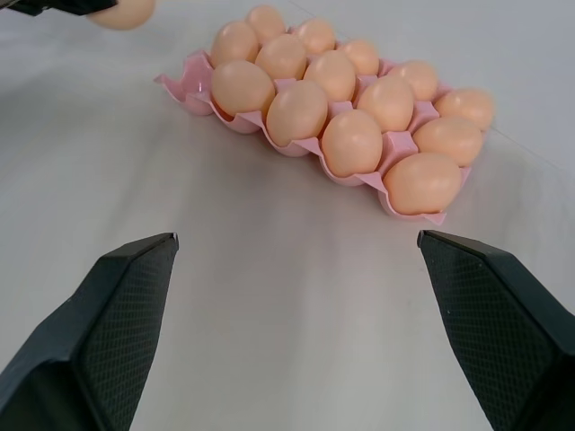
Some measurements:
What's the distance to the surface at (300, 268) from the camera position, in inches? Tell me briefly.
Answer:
The surface at (300, 268) is at a depth of 8.5 in.
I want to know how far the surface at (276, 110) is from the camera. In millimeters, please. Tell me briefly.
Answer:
From the viewpoint of this photo, the surface at (276, 110) is 240 mm away.
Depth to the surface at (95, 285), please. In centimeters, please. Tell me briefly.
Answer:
Measured from the camera, the surface at (95, 285) is 6.7 cm away.
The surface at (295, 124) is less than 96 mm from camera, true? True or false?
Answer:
false
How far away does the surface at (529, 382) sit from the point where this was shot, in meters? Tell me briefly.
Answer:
From the viewpoint of this photo, the surface at (529, 382) is 0.059 m away.
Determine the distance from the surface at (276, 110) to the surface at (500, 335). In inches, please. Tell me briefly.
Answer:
From the surface at (276, 110) to the surface at (500, 335) it is 7.9 in.
